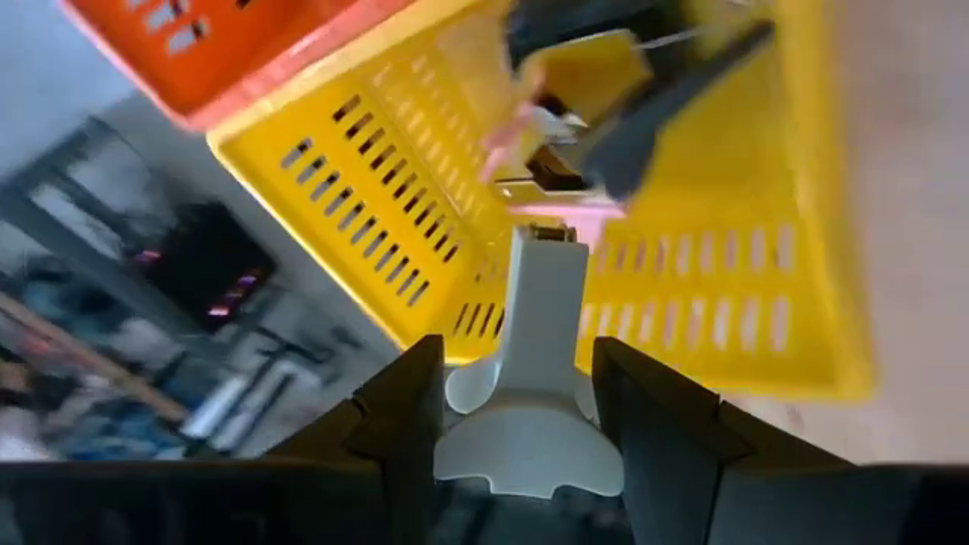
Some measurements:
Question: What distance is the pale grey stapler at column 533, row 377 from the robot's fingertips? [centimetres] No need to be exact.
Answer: Approx. 2 cm

